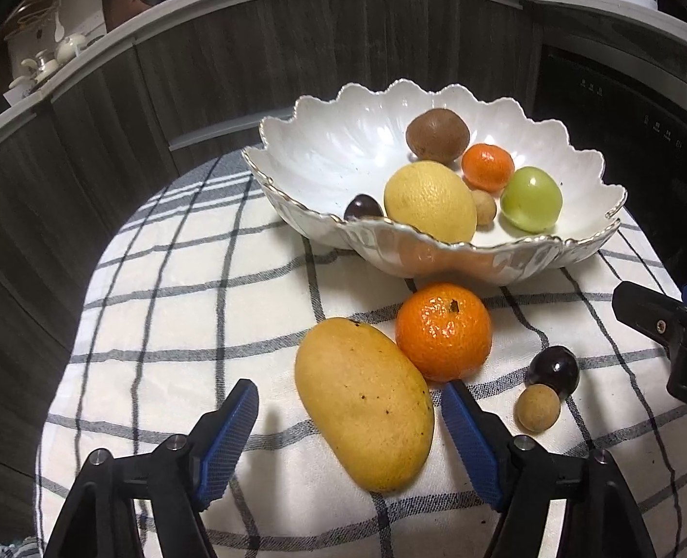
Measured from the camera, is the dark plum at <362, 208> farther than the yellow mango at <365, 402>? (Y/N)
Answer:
Y
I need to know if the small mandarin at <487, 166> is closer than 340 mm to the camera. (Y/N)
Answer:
Y
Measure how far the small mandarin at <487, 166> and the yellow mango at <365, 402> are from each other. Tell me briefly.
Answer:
Looks like 206 mm.
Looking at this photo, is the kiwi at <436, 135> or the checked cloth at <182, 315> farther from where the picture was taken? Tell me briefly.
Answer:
the kiwi
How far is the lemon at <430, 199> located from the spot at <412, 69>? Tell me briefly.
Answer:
The distance is about 646 mm.
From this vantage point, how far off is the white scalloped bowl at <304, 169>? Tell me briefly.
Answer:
I'd say 237 mm.
